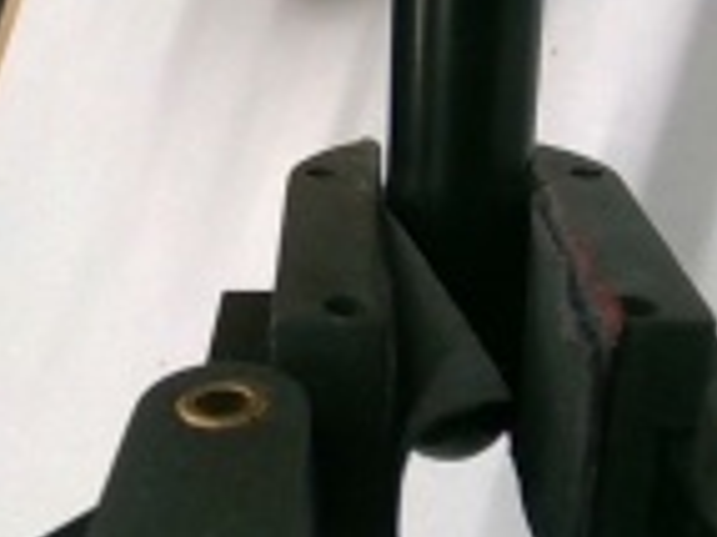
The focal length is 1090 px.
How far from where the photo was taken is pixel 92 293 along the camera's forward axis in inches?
10.60

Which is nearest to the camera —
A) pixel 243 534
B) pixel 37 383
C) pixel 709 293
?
pixel 243 534

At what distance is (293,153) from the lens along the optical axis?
208 mm

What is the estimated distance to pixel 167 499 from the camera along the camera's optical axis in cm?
6.4

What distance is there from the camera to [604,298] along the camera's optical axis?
0.077m

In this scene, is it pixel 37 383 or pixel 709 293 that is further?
pixel 37 383

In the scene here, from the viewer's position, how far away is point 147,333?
0.783 feet

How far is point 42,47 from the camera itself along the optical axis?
350 mm

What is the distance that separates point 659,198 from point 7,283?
232 millimetres

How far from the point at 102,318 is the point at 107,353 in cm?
1.0

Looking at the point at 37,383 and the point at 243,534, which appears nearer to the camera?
the point at 243,534

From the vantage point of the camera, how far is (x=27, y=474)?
0.898 feet

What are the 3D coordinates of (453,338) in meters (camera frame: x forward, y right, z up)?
(0.086, 0.007, -0.005)

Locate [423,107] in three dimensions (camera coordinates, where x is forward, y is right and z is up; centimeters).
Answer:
(9.4, 0.6, 1.4)

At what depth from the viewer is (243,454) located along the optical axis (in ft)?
0.222

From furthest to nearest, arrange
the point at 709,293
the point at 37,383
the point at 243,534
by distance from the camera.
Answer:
the point at 37,383 → the point at 709,293 → the point at 243,534

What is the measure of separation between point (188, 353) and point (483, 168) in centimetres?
13.9

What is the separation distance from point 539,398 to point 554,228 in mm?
14

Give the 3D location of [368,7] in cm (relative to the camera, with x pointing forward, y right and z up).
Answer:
(19.9, 0.2, 4.8)

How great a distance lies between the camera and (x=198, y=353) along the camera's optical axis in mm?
219

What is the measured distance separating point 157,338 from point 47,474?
0.180ft

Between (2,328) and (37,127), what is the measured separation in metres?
0.063
